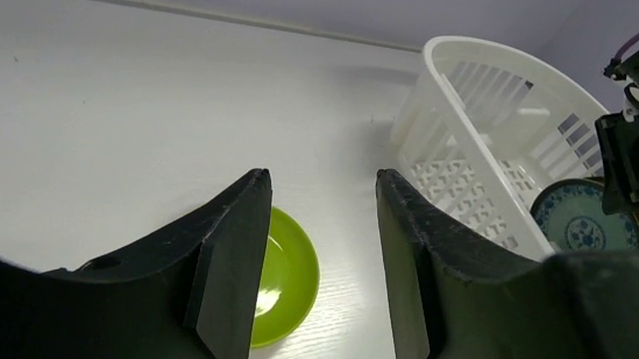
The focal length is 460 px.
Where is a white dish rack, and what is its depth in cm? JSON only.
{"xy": [492, 126], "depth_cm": 72.6}
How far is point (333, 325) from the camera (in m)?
0.453
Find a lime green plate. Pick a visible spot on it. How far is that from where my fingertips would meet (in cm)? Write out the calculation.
Where the fingertips would meet: pixel (321, 176), depth ≈ 14.9 cm
Lime green plate: pixel (288, 288), depth ≈ 44.8 cm
Forward = object depth − fingertip depth = 44.8 − 14.9 = 29.9 cm
Right of the fingertips ≈ -4.5 cm
Down from the fingertips ≈ 14.3 cm
Distance = √(forward² + right² + down²) = √(29.9² + (-4.5)² + 14.3²) = 33.4 cm
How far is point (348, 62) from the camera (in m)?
0.771
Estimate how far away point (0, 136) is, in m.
0.442
